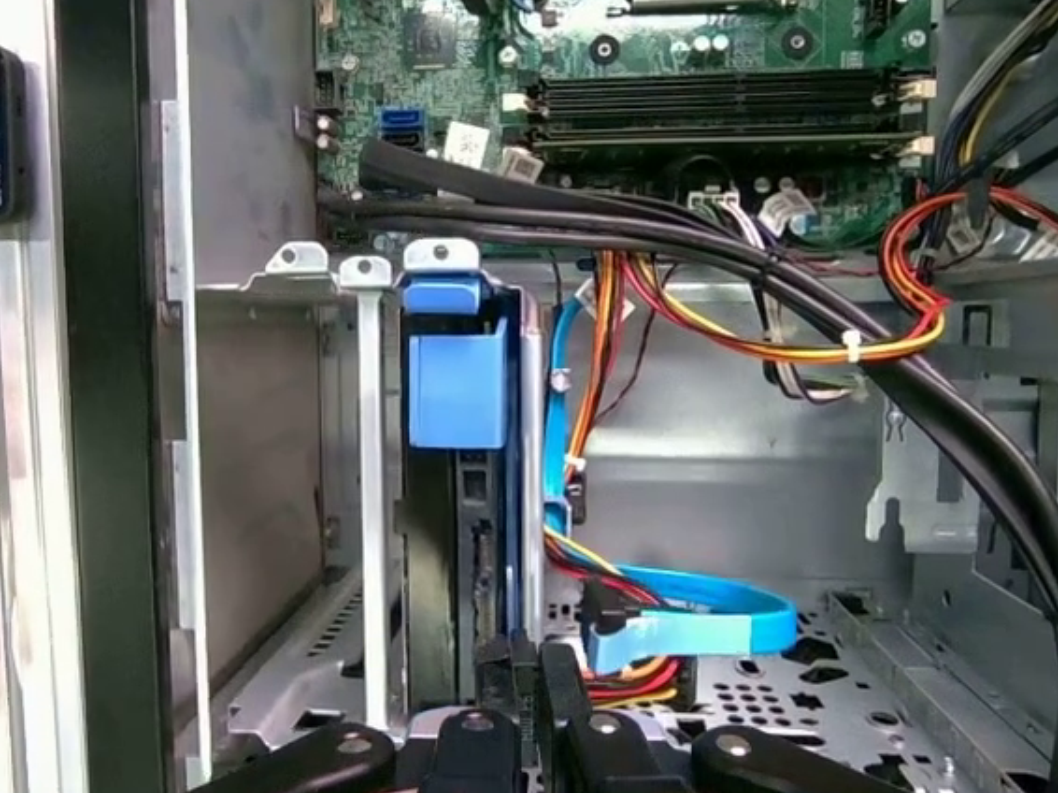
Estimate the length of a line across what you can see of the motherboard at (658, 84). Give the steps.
True span ≈ 23.3 cm
Edges: (318, 84), (931, 84)
Span in the image = 931 - 318 = 613 px
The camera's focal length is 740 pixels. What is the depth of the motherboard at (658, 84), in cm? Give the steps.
Distance from the camera = focal length * true span / span in the image = 740 * 23.3 / 613 = 28.1 cm
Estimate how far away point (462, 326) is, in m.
0.172
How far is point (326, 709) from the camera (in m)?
0.198
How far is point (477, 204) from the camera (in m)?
0.236
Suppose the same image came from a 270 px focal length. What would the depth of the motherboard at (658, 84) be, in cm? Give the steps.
Distance from the camera = focal length * true span / span in the image = 270 * 23.3 / 613 = 10.3 cm
